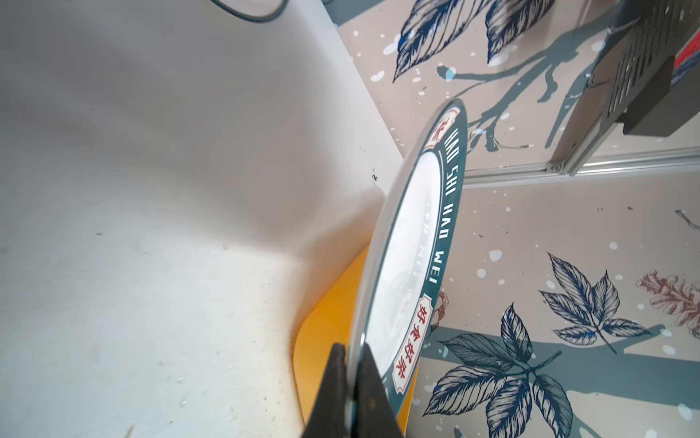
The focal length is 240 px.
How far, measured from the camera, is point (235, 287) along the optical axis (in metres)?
0.194

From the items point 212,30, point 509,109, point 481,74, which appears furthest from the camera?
point 509,109

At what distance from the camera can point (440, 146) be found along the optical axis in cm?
14.2

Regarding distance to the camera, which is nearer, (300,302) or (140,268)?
(140,268)

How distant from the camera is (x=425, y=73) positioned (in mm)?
455

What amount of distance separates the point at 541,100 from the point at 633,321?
1.653ft

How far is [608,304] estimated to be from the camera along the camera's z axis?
22.48 inches

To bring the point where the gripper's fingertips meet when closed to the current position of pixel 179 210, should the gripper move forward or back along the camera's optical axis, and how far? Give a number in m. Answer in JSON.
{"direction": "forward", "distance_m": 0.056}

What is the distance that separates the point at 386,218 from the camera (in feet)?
0.272

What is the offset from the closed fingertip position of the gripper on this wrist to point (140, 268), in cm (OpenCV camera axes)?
(-11.6, -2.2, 4.2)

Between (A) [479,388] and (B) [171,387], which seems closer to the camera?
(B) [171,387]

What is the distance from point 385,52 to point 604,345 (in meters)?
0.757

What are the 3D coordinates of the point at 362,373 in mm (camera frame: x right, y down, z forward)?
(4, 46, 77)

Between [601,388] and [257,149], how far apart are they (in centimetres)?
82.7

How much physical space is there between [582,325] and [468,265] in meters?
0.267

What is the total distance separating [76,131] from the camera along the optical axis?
113 millimetres

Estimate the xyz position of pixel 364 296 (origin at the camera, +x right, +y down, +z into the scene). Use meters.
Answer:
(0.005, 0.024, 0.077)

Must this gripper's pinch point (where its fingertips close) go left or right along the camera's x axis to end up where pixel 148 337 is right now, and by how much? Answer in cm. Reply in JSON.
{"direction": "left", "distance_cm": 11.4}

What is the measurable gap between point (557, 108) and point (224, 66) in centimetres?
62.0

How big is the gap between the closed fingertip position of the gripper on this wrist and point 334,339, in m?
0.143

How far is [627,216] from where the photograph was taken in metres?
0.599

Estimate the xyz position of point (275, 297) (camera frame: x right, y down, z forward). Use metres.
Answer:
(-0.069, 0.073, 0.232)

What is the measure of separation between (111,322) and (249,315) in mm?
92

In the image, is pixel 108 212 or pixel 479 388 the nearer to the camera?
pixel 108 212

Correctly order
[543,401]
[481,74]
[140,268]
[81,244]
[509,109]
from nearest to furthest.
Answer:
[81,244]
[140,268]
[481,74]
[509,109]
[543,401]

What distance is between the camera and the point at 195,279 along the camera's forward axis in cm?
16.6

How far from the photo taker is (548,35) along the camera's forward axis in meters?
0.374
